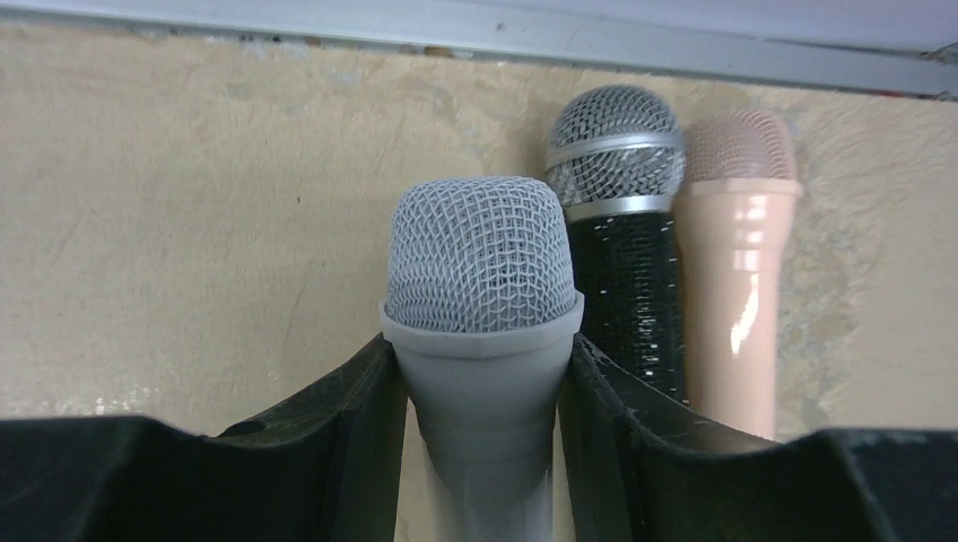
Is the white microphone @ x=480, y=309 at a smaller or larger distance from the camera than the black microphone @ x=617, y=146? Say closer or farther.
closer
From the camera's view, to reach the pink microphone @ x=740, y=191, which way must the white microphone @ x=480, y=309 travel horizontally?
right
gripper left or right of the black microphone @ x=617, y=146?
left
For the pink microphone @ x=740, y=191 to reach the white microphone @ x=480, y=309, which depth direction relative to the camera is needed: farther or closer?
closer
